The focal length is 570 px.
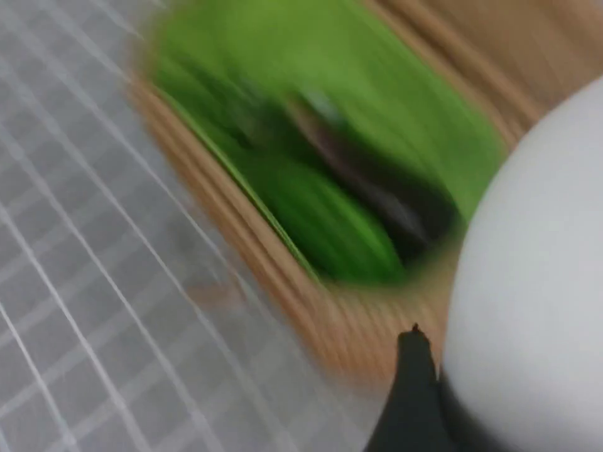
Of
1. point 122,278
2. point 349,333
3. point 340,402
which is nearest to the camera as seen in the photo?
point 349,333

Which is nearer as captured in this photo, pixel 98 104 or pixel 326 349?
pixel 326 349

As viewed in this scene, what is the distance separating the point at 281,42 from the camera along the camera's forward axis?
0.411 metres

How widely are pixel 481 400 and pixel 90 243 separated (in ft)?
1.528

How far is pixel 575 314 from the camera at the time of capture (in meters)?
0.080

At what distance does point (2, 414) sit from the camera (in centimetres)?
44.2

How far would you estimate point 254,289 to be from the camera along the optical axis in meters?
0.460

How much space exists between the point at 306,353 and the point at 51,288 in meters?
0.223

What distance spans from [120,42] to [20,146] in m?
0.147

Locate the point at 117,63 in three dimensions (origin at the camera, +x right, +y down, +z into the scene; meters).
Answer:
(-0.187, -0.166, 0.601)

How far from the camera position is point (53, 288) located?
1.604 ft

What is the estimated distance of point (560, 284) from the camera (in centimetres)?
8.1

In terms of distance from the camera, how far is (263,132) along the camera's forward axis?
41.4 centimetres

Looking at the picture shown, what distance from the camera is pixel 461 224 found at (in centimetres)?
36.6

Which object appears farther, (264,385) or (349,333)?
(264,385)

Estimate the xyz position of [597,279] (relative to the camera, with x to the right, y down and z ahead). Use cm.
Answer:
(4.2, 0.8, 7.9)

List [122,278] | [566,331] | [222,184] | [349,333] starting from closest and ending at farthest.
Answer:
[566,331]
[349,333]
[222,184]
[122,278]

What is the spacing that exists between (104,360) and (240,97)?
0.744 feet

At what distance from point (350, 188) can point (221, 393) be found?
18.0 centimetres

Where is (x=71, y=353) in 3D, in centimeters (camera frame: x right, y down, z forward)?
(-17.9, 10.0, 45.9)

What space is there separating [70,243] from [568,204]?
1.597 feet

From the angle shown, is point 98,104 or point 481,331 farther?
point 98,104

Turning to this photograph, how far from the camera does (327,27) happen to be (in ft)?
1.315
